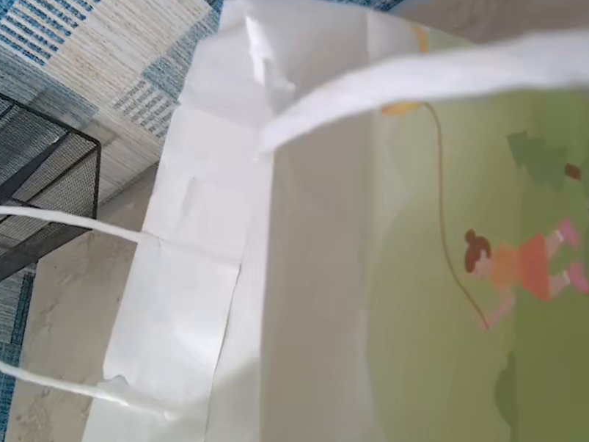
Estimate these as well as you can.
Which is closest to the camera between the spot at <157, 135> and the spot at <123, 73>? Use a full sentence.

In the depth comparison of the spot at <157, 135> and the spot at <123, 73>, the closer one is the spot at <123, 73>.

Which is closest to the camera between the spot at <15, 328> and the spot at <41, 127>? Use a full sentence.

In the depth comparison of the spot at <15, 328> and the spot at <41, 127>, the closer one is the spot at <41, 127>.

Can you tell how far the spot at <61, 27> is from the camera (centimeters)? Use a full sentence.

The depth at the spot at <61, 27> is 54.3 cm.

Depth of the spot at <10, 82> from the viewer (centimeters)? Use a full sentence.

The distance between the lens and the spot at <10, 82> is 60.1 cm.

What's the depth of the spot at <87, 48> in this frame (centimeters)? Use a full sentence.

The picture puts the spot at <87, 48> at a depth of 56.7 cm.

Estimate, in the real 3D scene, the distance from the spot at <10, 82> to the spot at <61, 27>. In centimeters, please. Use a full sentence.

The spot at <10, 82> and the spot at <61, 27> are 11.9 cm apart.

